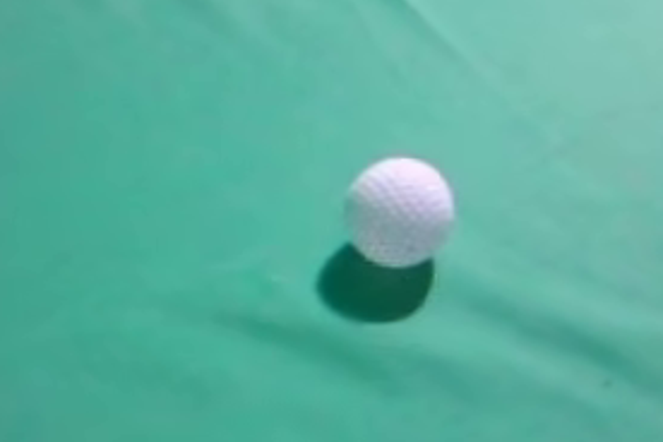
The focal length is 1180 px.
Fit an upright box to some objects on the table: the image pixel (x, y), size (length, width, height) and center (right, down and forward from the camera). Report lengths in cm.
1. white ball: [399, 210]; [3.7, 2.6, 4.0]; [2.5, 0.3, 44.1] cm

